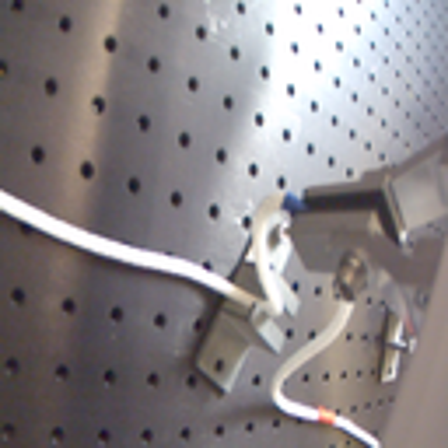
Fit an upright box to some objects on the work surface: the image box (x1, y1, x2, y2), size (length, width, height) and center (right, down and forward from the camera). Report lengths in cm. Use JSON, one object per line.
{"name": "metal bracket", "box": [196, 301, 284, 392], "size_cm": [3.8, 3.1, 2.9], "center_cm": [0.9, 5.4, 20.3]}

